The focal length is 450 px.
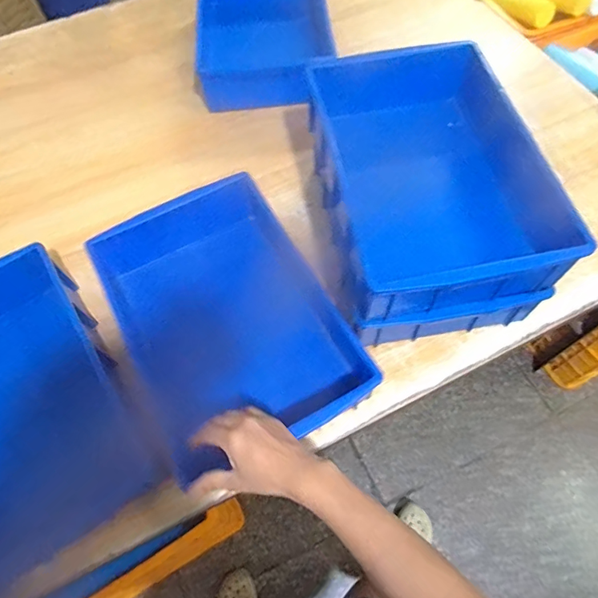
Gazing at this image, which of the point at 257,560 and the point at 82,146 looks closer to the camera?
the point at 82,146

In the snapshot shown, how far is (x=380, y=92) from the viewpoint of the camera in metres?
0.733

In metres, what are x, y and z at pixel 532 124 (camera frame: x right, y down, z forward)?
(0.468, -0.349, 0.900)

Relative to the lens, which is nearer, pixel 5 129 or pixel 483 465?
pixel 5 129

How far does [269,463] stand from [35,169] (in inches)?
30.11

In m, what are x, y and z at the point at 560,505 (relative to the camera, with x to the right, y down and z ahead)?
(0.720, 0.569, 1.241)

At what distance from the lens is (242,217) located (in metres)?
0.728

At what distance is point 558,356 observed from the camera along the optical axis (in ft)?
4.376

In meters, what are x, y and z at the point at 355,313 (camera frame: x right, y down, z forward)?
(0.088, 0.022, 0.696)

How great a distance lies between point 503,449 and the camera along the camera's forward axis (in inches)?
51.50

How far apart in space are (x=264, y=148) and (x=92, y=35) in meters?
0.547

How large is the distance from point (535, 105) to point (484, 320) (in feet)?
1.764

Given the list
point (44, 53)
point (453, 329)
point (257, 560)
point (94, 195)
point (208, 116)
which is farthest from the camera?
point (257, 560)

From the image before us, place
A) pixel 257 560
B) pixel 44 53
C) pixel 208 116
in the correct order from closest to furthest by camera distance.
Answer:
pixel 208 116 → pixel 44 53 → pixel 257 560

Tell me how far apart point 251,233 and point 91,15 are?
807 millimetres

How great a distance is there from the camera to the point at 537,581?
116.2cm

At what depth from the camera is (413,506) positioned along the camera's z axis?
1188 millimetres

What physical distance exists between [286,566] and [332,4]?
1440 millimetres

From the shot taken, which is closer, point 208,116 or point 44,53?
point 208,116

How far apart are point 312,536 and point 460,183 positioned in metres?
1.012

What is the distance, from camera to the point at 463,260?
25.03 inches

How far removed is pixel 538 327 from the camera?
69.3cm

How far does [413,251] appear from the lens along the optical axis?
68.9 centimetres
